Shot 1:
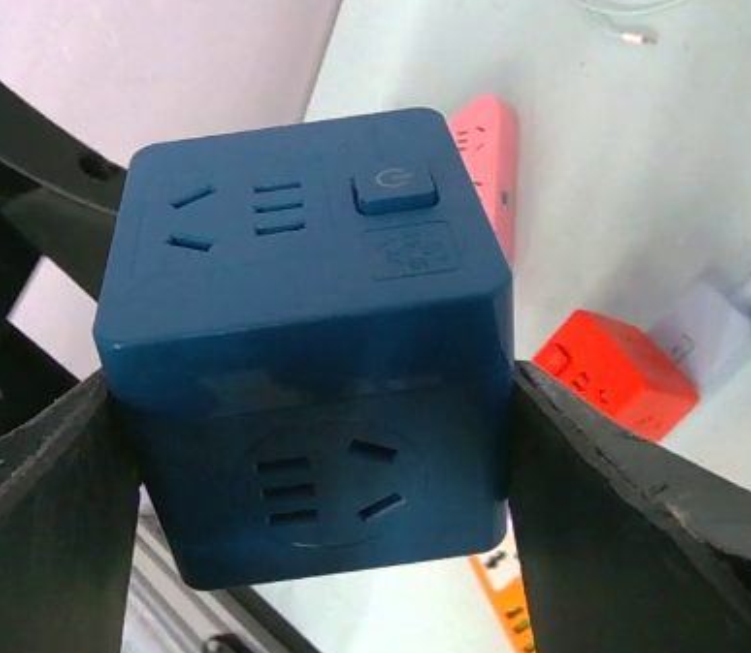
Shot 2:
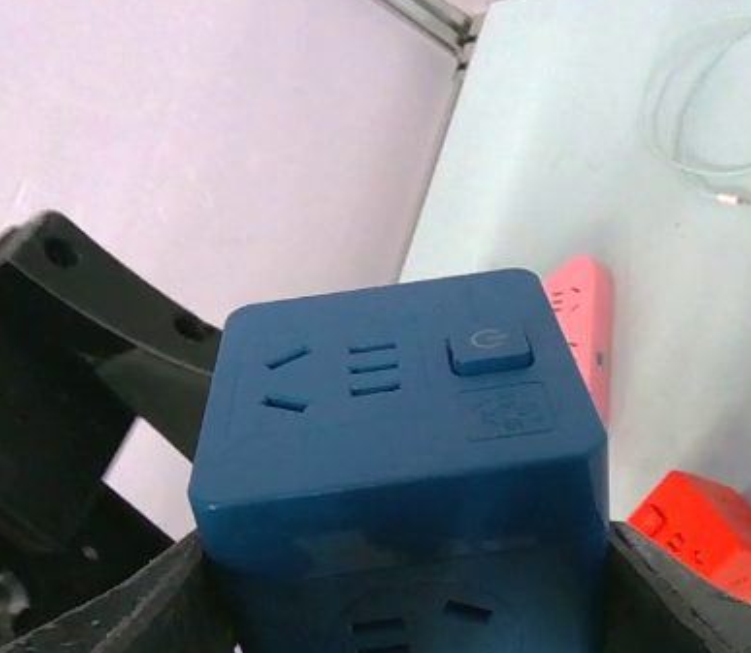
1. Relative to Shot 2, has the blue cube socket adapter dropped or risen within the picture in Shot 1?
risen
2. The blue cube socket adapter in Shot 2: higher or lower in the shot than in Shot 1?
lower
